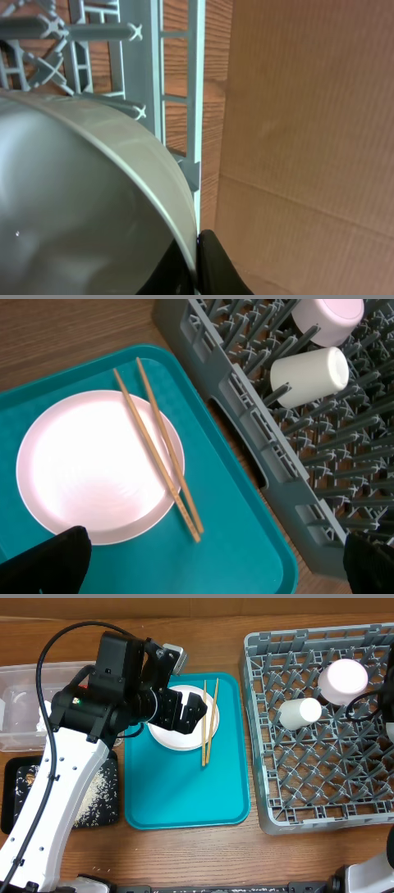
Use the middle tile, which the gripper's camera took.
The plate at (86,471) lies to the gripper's left.
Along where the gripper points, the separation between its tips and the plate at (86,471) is 20.4 centimetres.
